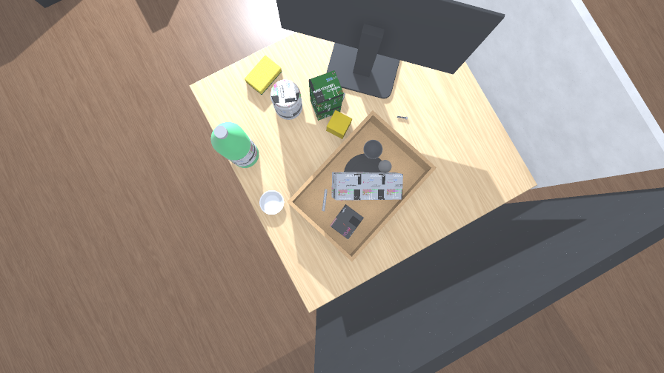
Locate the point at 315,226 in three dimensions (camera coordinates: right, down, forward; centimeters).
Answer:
(-4.9, 11.7, 115.6)

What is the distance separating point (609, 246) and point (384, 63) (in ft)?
2.717

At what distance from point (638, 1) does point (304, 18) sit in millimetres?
2099

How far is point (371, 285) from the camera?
142.7cm

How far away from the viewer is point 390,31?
3.311 feet

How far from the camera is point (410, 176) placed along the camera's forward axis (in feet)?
4.107

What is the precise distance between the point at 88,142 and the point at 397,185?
163.1 centimetres

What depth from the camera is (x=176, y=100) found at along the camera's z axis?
6.535 ft

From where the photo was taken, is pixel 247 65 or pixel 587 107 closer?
pixel 587 107

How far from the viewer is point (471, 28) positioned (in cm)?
90.4

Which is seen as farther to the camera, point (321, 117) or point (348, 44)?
point (321, 117)

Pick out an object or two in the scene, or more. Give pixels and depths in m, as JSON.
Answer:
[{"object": "box", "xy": [367, 186], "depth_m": 1.145}, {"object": "jar", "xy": [286, 99], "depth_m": 1.128}]

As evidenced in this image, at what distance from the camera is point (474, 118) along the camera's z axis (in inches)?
50.35

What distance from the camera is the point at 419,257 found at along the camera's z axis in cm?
144.6

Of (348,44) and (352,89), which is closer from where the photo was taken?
(348,44)

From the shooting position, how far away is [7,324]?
186.8 cm

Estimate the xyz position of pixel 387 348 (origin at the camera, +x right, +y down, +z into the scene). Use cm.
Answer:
(11.3, 32.8, 79.7)

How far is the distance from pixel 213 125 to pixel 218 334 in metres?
1.127
